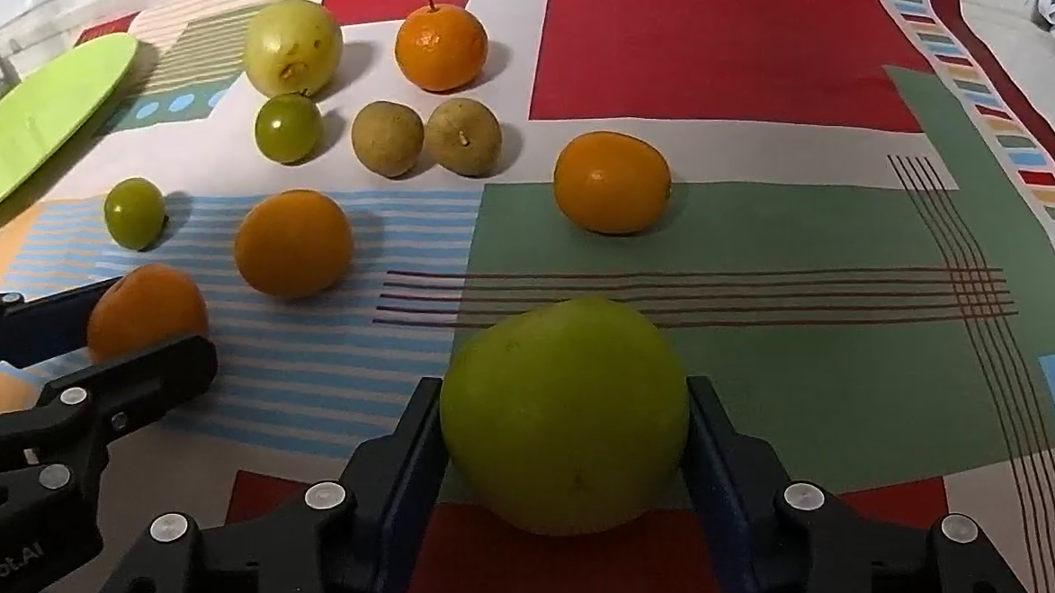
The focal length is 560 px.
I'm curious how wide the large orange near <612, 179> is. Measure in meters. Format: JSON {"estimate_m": 0.035}
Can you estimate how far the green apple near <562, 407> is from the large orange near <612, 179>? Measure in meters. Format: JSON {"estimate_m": 0.085}
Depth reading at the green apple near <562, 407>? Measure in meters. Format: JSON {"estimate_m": 0.088}
